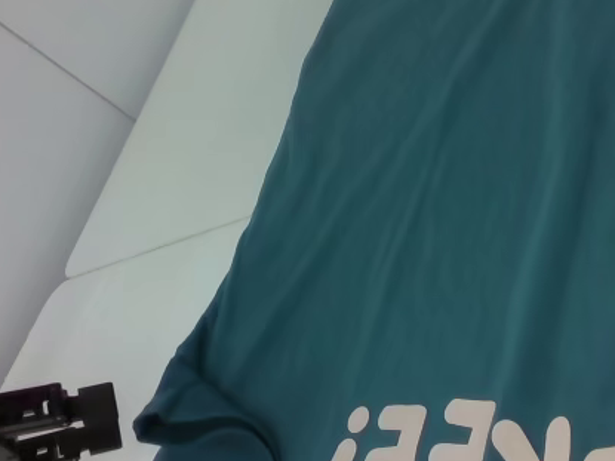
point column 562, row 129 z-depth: 428 mm.
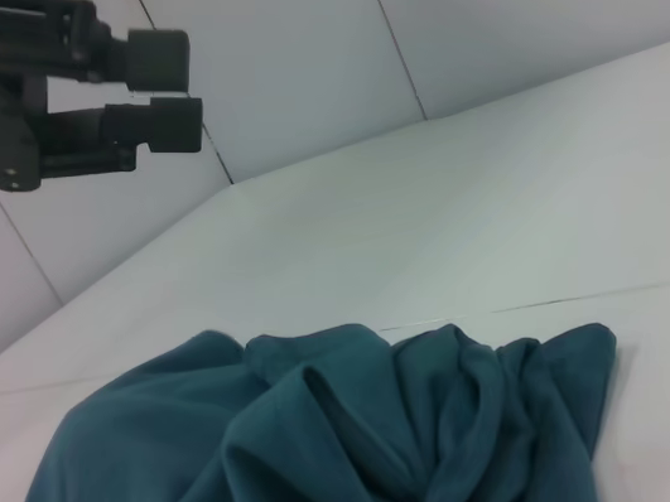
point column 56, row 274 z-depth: 1022 mm.
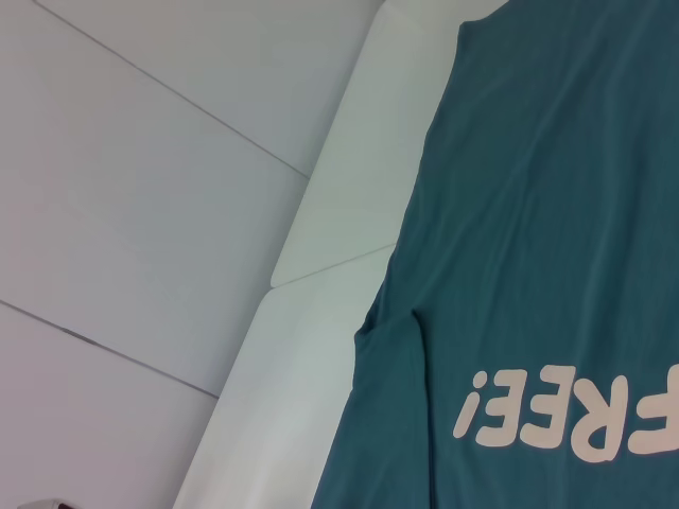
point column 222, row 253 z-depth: 967 mm.
